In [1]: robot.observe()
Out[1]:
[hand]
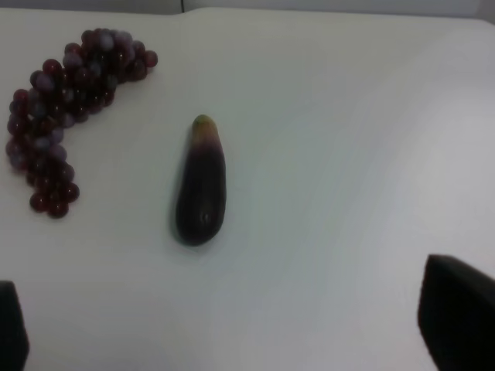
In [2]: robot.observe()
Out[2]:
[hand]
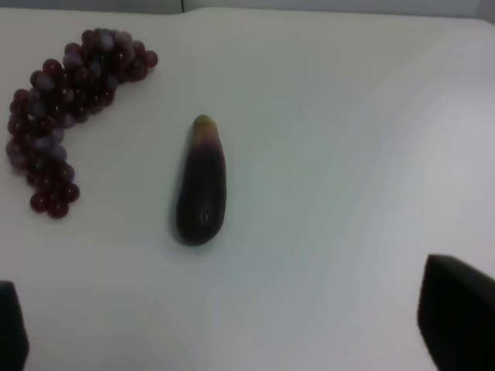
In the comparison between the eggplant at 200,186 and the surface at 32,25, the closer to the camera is the eggplant at 200,186.
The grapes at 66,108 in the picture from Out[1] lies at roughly 479 mm from the camera.
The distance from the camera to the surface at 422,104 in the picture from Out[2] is 540 mm.
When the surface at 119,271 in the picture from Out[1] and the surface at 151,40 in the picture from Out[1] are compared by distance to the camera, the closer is the surface at 119,271 in the picture from Out[1].
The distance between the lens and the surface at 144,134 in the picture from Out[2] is 501 mm.
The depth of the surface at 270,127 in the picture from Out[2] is 513 mm.
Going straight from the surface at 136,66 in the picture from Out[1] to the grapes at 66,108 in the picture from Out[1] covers 93 mm.
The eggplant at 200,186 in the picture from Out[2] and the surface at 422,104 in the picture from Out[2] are 283 mm apart.
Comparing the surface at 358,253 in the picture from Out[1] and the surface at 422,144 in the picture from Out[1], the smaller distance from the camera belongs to the surface at 358,253 in the picture from Out[1].
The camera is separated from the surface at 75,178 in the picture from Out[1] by 465 mm.
